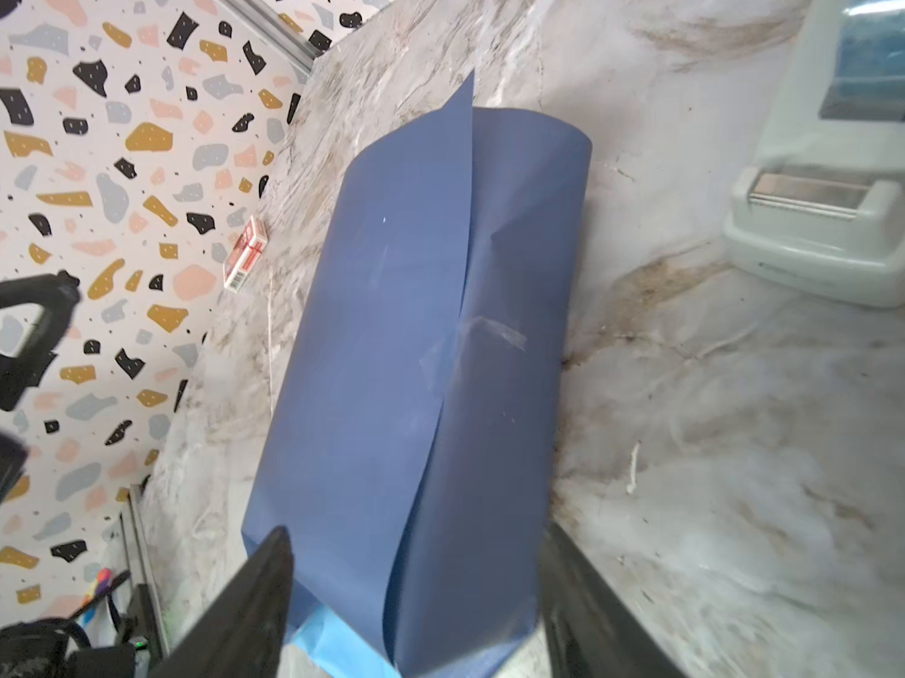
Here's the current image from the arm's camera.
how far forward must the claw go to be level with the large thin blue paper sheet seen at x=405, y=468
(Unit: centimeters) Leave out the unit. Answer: 4.3
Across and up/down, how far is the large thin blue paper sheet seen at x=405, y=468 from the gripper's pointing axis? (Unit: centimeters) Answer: left 0.2 and down 2.3
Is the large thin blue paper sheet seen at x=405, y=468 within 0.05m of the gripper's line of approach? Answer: Yes.
